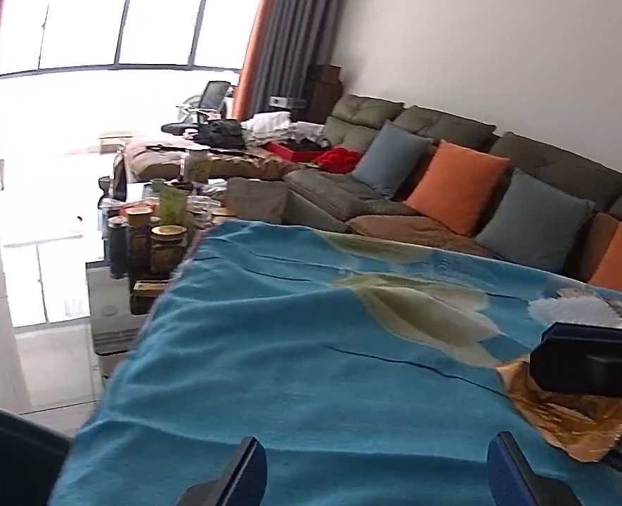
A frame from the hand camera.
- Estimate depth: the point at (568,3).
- 167.3 centimetres or so.
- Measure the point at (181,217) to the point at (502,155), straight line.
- Around 150.1 centimetres, point to point.
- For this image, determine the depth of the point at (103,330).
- I'd say 79.0 centimetres.
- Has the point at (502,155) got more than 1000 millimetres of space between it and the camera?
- yes
